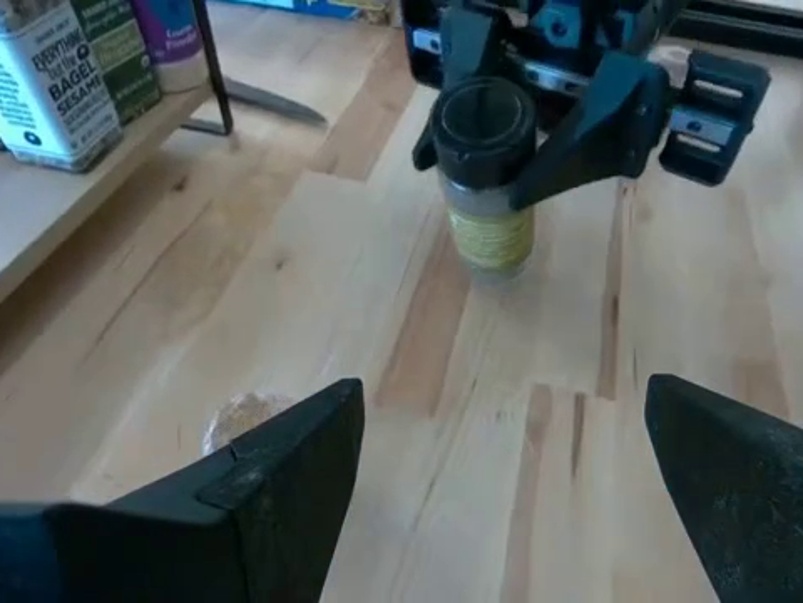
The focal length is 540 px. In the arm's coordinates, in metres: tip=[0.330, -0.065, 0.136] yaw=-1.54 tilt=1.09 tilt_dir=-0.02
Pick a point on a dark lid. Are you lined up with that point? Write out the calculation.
Dark lid: at (484, 109)
Where the gripper would land, going straight down: (442, 594)
Error right in the picture ≈ 0.005 m
Error up in the picture ≈ 0.140 m
Picture right, in the arm's axes = (cos(yaw), sin(yaw)) = (cos(-1.54), sin(-1.54)) = (0.031, -1.000)
Picture up, in the arm's axes = (-sin(yaw), cos(yaw)) = (1.000, 0.031)
Move = error right × picture right + error up × picture up = 0.005 × (0.031, -1.000) + 0.140 × (1.000, 0.031) = (0.140, -0.001) m
New position = tip + move = (0.330, -0.065) + (0.140, -0.001) = (0.470, -0.066) m
Length of the move = √(0.140² + (-0.001)²) = 0.140 m
Lined up (within 0.02 m)? 0.140 ≥ 0.02, so no
